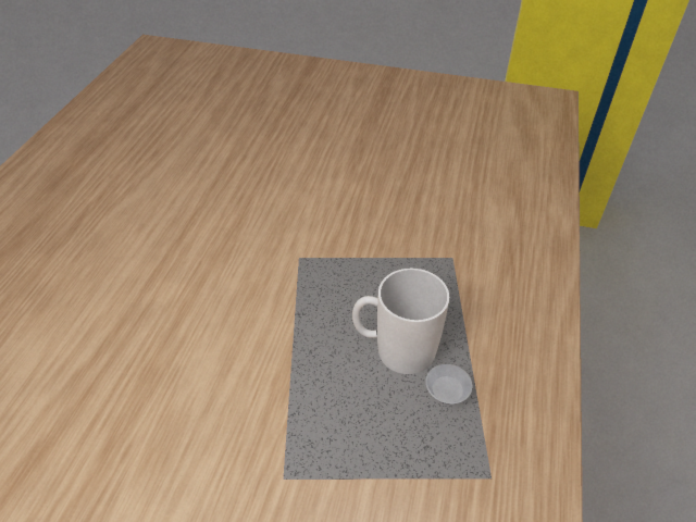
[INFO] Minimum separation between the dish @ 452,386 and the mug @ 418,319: 1.0 cm
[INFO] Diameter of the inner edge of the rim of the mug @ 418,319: 8.1 cm
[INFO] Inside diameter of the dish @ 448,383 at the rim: 5.4 cm
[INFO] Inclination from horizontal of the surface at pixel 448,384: 0°
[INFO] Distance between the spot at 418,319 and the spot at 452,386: 10.4 cm
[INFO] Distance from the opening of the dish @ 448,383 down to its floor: 1.4 cm
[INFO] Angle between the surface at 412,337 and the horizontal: 89°
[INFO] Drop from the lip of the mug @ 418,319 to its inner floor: 11.1 cm
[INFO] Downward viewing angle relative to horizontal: 46°
